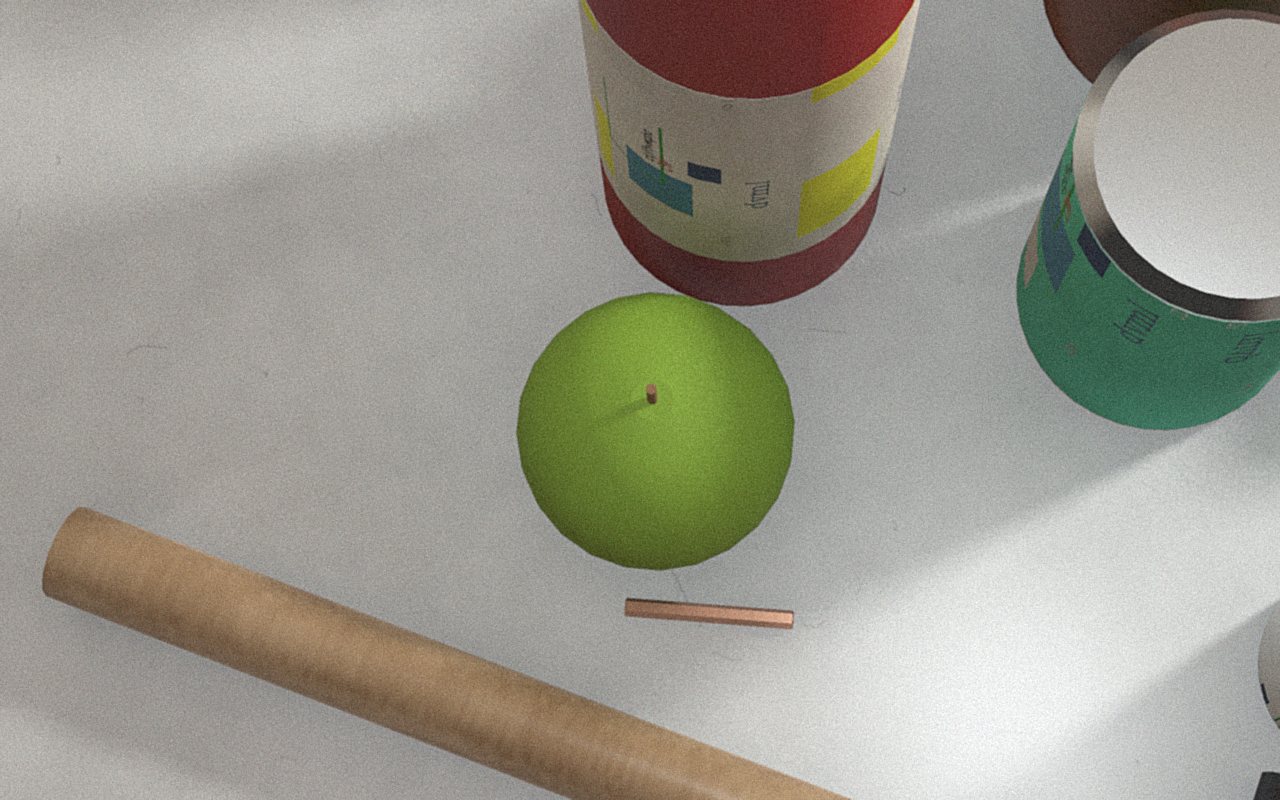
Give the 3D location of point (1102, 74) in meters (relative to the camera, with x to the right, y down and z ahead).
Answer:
(0.105, -0.074, 0.529)

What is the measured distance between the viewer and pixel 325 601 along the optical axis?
0.594 meters

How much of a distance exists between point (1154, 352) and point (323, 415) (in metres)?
0.219

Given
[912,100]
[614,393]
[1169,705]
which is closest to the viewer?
[614,393]

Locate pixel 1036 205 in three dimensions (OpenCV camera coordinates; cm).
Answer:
(10.7, -5.3, 63.4)

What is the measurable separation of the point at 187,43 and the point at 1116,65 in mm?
266

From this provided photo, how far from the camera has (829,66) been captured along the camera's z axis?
0.476 metres

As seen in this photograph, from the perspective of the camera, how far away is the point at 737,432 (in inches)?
22.06

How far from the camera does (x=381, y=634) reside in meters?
0.587

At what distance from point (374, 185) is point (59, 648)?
150 mm

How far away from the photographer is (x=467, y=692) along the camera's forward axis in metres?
0.580

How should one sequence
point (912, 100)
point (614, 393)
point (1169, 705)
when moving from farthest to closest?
point (912, 100)
point (1169, 705)
point (614, 393)

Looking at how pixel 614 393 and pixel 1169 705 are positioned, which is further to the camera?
pixel 1169 705

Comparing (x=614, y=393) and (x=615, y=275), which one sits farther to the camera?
(x=615, y=275)

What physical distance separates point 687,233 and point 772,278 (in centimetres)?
3.8

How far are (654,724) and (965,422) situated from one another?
0.116 metres

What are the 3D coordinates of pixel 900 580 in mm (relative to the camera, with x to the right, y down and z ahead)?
(68, 47, 610)

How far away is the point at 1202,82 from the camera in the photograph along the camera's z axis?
1.720 feet

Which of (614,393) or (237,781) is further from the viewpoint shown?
(237,781)

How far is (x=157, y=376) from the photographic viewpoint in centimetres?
62.9

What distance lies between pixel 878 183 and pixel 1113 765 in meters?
0.160

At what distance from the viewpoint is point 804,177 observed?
21.13 inches

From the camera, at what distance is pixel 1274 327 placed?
52.1 centimetres
